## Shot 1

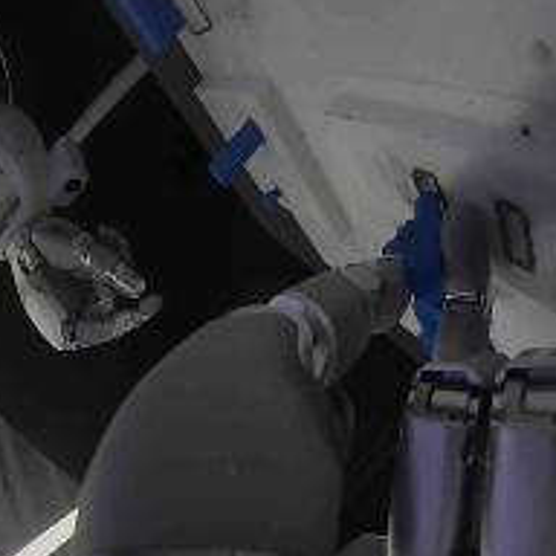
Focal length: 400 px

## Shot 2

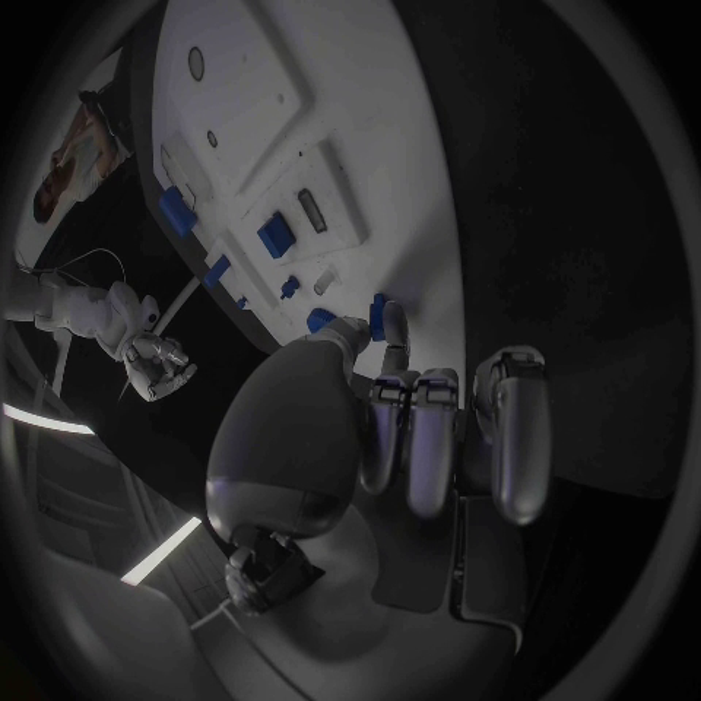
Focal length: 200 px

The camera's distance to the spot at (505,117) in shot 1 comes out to 8.9 centimetres.
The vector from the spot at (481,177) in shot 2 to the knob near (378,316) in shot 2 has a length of 9.3 centimetres.
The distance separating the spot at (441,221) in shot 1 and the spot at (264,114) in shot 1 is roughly 13.7 centimetres.
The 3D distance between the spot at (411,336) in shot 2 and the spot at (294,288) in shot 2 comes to 12.3 centimetres.
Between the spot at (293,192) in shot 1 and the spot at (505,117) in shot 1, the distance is 20.4 centimetres.
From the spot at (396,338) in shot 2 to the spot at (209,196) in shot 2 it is 23.0 centimetres.
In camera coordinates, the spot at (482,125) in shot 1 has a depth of 9.8 centimetres.
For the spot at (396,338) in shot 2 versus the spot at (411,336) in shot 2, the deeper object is the spot at (411,336) in shot 2.
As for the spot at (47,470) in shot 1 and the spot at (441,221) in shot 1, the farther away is the spot at (47,470) in shot 1.
